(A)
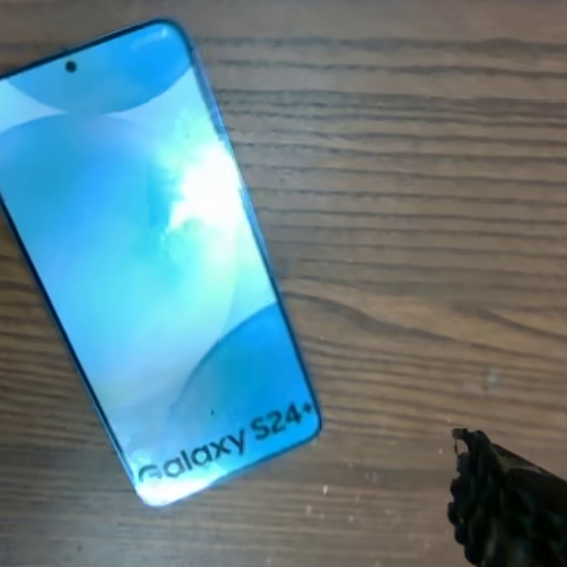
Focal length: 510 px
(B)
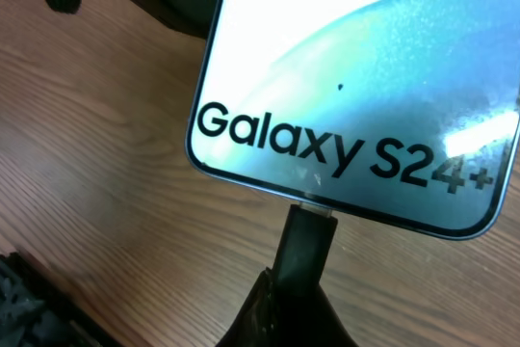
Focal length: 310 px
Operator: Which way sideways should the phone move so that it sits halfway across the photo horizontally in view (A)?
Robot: right
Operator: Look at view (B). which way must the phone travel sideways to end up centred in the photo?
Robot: left
